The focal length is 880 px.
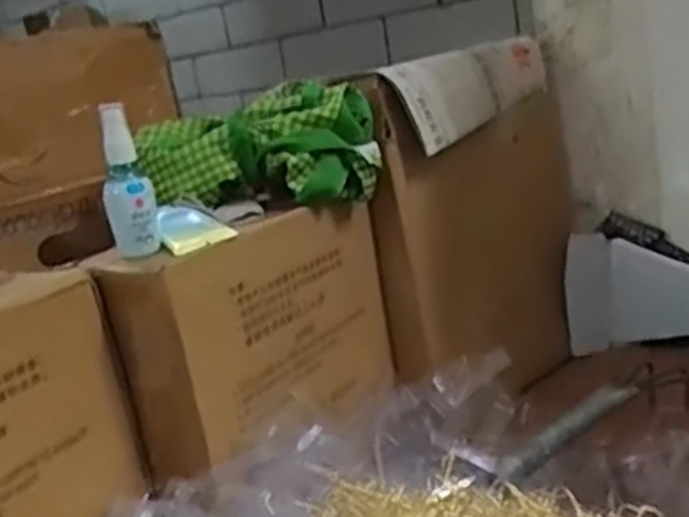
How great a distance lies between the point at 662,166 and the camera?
1051 mm

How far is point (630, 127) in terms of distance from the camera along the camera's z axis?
1.059 meters

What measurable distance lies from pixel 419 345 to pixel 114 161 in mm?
371

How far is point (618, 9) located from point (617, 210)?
0.786ft

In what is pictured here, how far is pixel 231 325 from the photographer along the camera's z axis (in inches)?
27.97

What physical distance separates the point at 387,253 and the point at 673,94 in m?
0.407

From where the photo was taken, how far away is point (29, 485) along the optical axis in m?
0.633

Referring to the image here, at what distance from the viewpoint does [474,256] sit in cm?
93.7

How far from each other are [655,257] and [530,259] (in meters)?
0.177

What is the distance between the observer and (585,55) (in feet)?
3.495

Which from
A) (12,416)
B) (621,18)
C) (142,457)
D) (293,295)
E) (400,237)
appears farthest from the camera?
(621,18)

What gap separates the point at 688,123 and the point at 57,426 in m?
0.768

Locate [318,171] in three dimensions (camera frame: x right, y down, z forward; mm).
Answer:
(-23, -78, 782)

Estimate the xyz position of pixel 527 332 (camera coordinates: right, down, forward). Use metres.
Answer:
(0.210, 0.085, 1.012)

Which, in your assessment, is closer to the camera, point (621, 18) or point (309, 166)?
point (309, 166)

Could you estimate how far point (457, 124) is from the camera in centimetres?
89.3

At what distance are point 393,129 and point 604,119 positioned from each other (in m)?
0.364

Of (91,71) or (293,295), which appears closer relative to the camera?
(293,295)

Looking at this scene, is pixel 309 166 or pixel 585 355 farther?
pixel 585 355

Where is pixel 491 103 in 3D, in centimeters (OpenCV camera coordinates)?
(15.9, -16.7, 94.9)

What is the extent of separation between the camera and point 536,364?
1.033 m

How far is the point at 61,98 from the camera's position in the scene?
0.838 metres

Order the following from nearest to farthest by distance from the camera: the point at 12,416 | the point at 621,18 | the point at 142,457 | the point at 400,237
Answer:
the point at 12,416 < the point at 142,457 < the point at 400,237 < the point at 621,18
